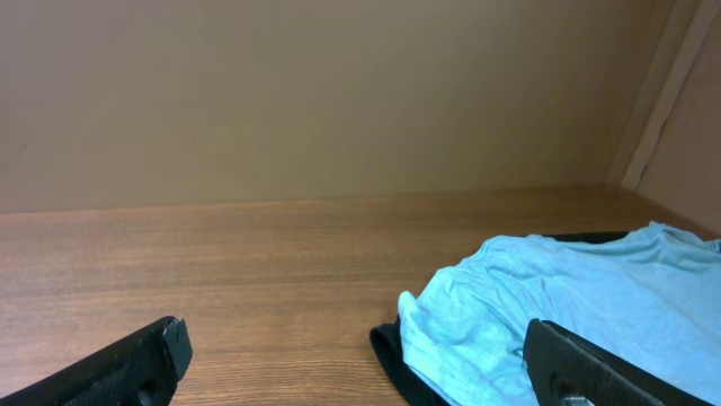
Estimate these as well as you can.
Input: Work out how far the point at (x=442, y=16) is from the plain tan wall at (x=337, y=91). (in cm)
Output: 18.4cm
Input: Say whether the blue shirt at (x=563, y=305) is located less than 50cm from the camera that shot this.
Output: Yes
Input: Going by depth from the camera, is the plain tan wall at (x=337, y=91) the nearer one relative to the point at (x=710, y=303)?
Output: No
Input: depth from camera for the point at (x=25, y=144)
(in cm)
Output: 55.6cm
